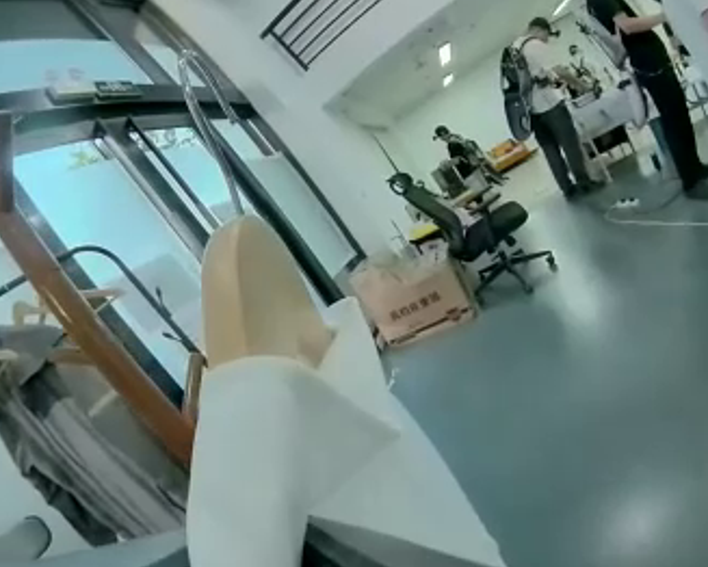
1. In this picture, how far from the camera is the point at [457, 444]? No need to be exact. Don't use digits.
one hundred thirty-eight centimetres
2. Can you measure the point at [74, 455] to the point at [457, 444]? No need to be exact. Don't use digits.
one hundred forty-seven centimetres
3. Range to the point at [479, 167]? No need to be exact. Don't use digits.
five hundred thirty-two centimetres
